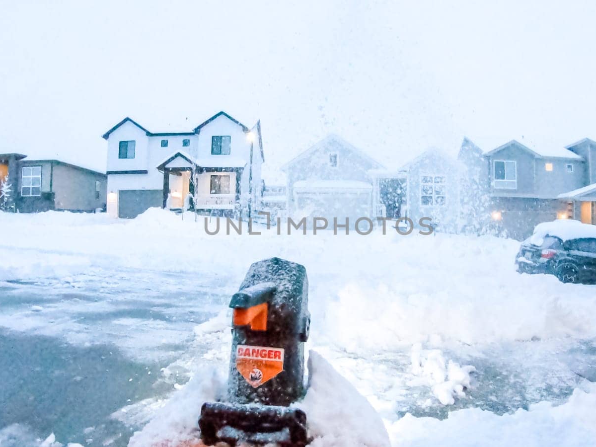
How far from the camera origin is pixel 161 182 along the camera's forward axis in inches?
956

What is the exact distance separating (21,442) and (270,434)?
1851 mm

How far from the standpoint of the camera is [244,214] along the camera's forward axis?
66.9 feet

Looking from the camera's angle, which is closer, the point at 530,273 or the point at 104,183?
the point at 530,273

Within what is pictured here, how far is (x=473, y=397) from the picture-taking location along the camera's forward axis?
116 inches

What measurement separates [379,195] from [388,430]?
1721cm

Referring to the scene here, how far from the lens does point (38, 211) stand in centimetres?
1329

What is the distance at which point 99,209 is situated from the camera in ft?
65.5

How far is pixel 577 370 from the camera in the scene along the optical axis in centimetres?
348

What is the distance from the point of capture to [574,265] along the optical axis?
8.01 m

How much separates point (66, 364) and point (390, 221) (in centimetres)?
1430

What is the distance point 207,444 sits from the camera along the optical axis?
4.93 ft

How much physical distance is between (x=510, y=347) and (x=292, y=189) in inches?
587

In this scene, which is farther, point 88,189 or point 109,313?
point 88,189

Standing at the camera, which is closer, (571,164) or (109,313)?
(109,313)

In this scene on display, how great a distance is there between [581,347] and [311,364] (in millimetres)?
3824

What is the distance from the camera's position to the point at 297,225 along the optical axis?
15.2 meters

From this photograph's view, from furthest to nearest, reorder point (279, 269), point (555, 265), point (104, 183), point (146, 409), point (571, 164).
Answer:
point (104, 183)
point (571, 164)
point (555, 265)
point (146, 409)
point (279, 269)

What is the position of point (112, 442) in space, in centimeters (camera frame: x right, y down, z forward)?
(-110, 131, 238)

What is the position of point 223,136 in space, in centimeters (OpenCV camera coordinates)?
(-453, -534, 2397)

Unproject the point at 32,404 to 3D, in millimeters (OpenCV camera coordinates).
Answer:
(-1893, 1289, 2870)

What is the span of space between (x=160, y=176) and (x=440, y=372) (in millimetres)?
23562

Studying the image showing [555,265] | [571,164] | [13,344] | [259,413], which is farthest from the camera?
[571,164]
